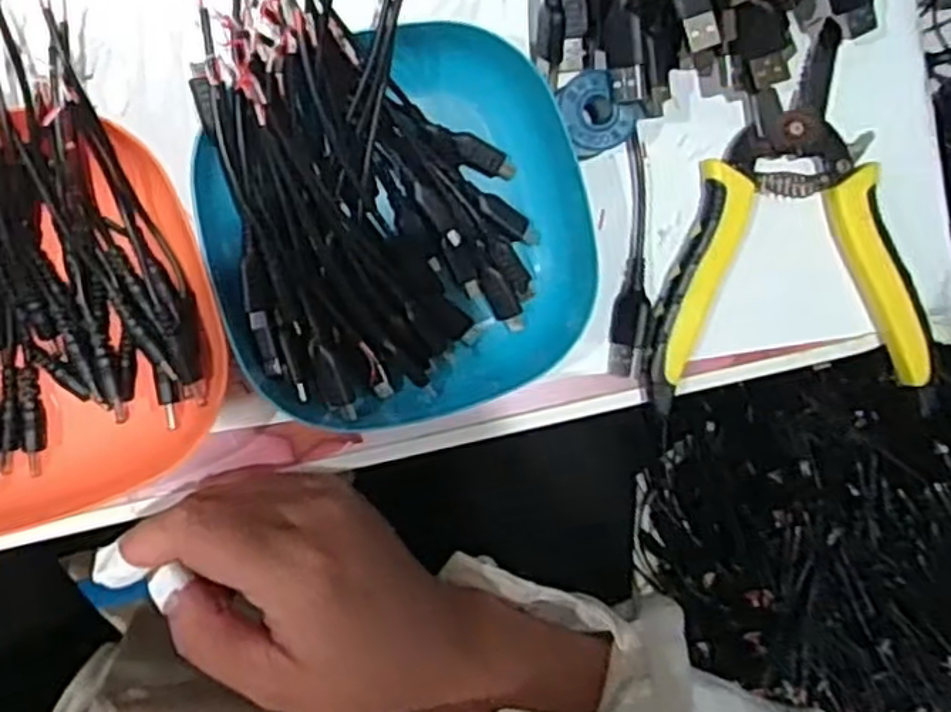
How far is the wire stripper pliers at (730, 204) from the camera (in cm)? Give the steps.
Opposite edges: (833, 21), (657, 407)
Physical size parallel to the image plane ≈ 17.2 cm
Size in the image = √((833 - 657)² + (407 - 21)²) = 424 px
Focal length ≈ 870 px
Distance = focal length × physical size / size in the image = 870 × 17.2 / 424 = 35.3 cm
